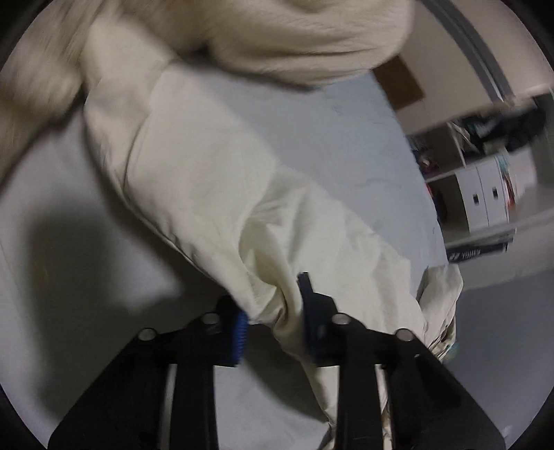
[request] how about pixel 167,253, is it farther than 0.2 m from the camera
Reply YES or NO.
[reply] NO
